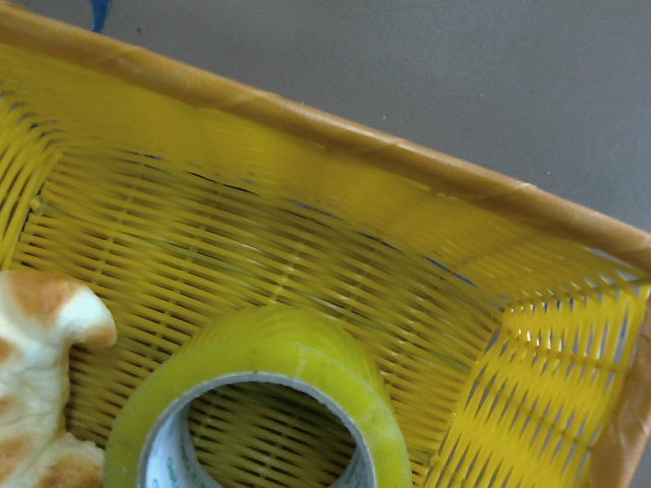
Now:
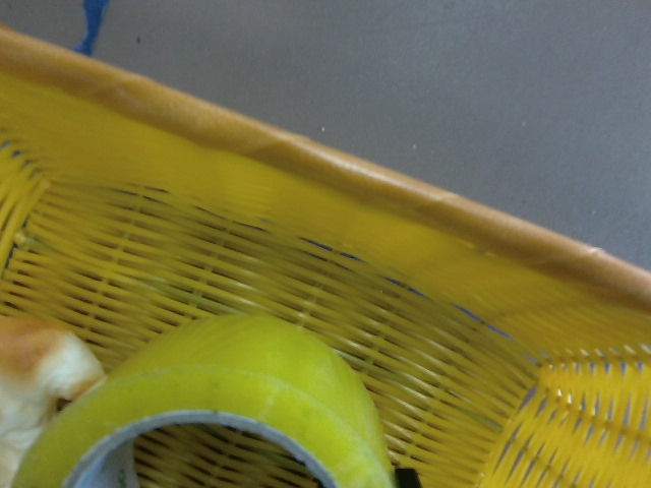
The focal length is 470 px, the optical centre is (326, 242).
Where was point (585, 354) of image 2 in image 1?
[539, 294]
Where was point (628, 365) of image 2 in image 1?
[575, 300]
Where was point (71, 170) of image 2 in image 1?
[81, 141]
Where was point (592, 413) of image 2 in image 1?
[547, 347]
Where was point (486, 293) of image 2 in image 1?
[447, 240]
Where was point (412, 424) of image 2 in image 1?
[388, 366]
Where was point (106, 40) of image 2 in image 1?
[111, 29]
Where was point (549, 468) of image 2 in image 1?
[511, 400]
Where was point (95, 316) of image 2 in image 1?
[102, 272]
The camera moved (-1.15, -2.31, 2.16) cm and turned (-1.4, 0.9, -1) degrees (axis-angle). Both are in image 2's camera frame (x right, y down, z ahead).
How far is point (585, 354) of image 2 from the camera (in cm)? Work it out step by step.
In image 1: (539, 294)
Lens distortion: small
Without the rotation = (539, 294) rotated by (1.4, -0.9, 1) degrees = (529, 286)
Disparity in y = 286 - 354 = -68 px
Pixels from centre = 286 - 242 = 44 px
Depth = (focal length × move down - pixels from centre × move ahead) / disparity = (470 × (-2.31) - 44 × 2.16) / (-68) = (-1085.7 - 95.04) / (-68) = -1180.74 / (-68) = 17.4 cm
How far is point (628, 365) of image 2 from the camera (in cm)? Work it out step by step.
In image 1: (575, 300)
Lens distortion: small
Without the rotation = (575, 300) rotated by (1.4, -0.9, 1) degrees = (564, 292)
Disparity in y = 292 - 365 = -73 px
Pixels from centre = 292 - 242 = 50 px
Depth = (focal length × move down - pixels from centre × move ahead) / disparity = (470 × (-2.31) - 50 × 2.16) / (-73) = (-1085.7 - 108) / (-73) = -1193.7 / (-73) = 16.4 cm
